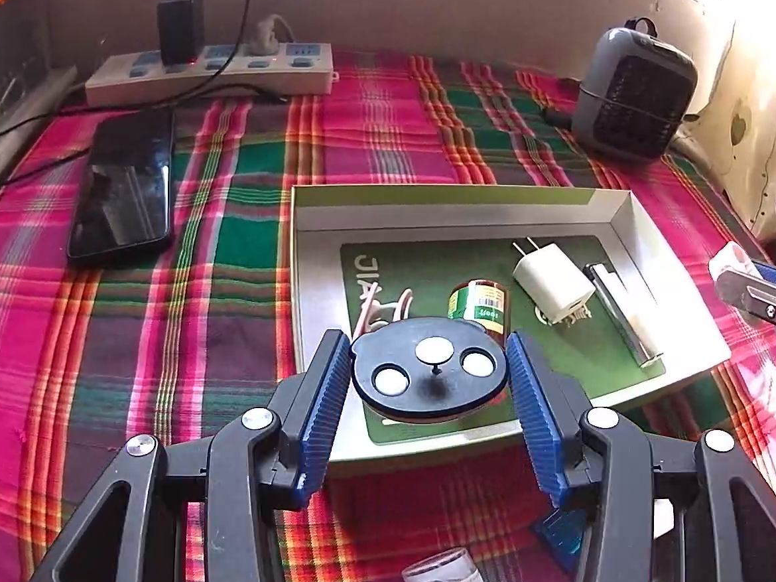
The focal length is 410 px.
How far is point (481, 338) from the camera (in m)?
0.117
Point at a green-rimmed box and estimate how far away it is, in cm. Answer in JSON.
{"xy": [428, 239], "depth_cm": 25.4}
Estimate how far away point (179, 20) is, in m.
0.287
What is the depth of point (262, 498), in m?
0.060
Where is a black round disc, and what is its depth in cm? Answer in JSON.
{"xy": [394, 380], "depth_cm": 10.8}
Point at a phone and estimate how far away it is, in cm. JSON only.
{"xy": [122, 218], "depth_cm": 20.4}
